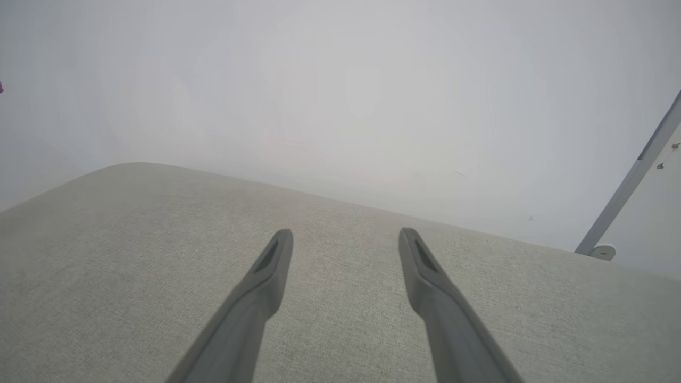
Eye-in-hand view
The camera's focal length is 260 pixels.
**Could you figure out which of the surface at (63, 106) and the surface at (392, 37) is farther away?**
the surface at (63, 106)

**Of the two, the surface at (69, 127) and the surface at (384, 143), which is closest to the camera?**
the surface at (384, 143)

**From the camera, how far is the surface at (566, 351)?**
22.9 cm

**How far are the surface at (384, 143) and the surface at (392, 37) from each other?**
18.2 cm

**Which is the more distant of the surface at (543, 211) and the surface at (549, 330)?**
the surface at (543, 211)

